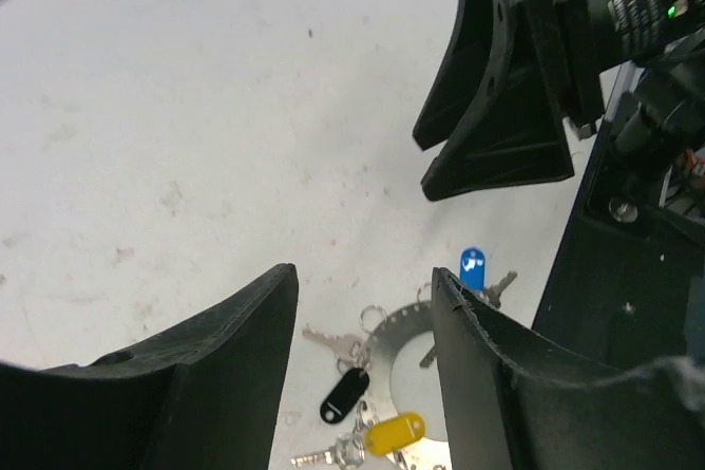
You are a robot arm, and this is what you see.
[request] Determine whether the blue-tagged key near <472, 266> must move left or right to become horizontally centred in the image.
[reply] Left
[request] If the robot picked up the silver key near <345, 449>, which horizontal direction would it need to carry it to reach the blue-tagged key near <472, 266>?
[reply] Right
[request] Is the silver key near <345, 449> down or up from the blue-tagged key near <472, 266> as it appears in the image?
[reply] Down
